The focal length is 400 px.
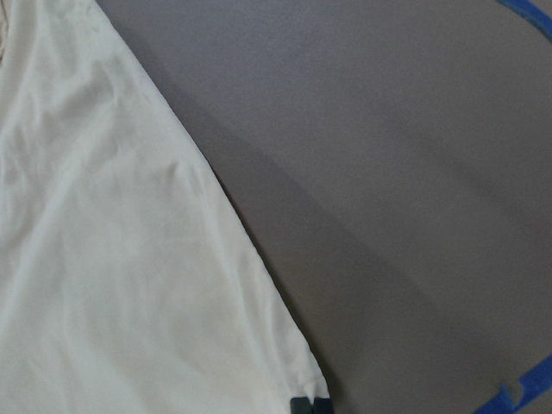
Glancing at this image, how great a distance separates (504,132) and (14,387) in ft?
1.017

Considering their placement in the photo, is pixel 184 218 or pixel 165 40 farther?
pixel 165 40

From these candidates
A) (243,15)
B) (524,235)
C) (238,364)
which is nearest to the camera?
(524,235)

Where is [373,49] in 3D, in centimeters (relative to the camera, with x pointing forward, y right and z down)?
(21.0, 5.1, -8.2)

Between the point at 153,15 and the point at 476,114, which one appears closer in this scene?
the point at 476,114

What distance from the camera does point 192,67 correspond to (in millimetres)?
237

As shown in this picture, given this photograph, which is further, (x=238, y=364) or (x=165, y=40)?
(x=165, y=40)

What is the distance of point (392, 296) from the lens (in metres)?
0.195

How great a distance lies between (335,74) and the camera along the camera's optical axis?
21.4cm

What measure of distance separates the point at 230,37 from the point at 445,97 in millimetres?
124

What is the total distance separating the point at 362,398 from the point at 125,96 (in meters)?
0.212

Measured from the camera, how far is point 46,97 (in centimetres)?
25.7

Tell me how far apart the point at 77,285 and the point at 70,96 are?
0.117m

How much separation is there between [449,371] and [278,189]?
12.1 cm

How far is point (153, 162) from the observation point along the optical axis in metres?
0.230

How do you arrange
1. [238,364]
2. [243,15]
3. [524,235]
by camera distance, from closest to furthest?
[524,235], [238,364], [243,15]

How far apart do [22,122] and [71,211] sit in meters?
0.074

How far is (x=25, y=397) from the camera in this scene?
0.239m

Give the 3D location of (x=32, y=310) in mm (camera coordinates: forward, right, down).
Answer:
(244, -150, 64)

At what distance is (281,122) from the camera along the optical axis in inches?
8.62

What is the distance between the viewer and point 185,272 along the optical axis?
22.0cm

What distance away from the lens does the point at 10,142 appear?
263mm

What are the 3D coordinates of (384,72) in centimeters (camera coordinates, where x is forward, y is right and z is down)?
(20.8, 5.6, -7.0)
